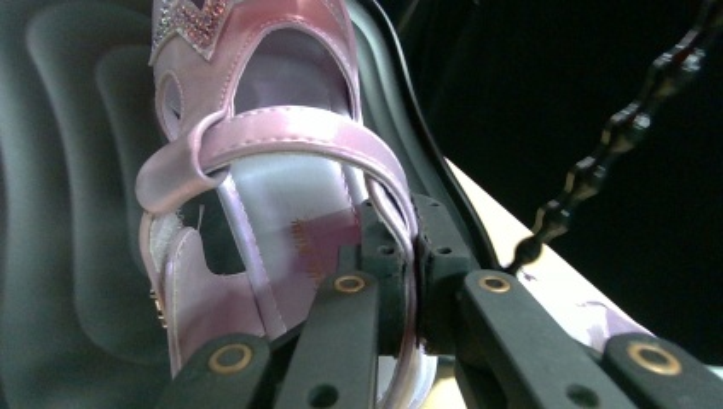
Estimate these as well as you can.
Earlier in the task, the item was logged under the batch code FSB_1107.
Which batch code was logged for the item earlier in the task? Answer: FSB_1107
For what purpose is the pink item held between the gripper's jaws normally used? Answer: Wearing on the foot
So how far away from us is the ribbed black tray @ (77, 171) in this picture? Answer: 16.6cm
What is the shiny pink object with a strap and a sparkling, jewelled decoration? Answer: A child's shoe
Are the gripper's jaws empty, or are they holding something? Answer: Holding something
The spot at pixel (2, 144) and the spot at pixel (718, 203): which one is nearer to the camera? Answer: The spot at pixel (2, 144)
